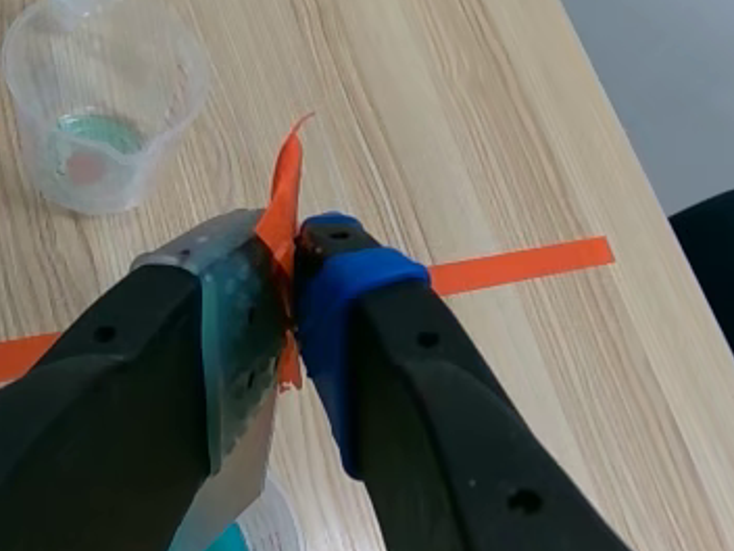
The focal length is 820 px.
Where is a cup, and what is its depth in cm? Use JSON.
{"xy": [103, 69], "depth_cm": 48.1}
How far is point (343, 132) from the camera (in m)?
0.53
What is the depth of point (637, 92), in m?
1.17
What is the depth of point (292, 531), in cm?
32.6
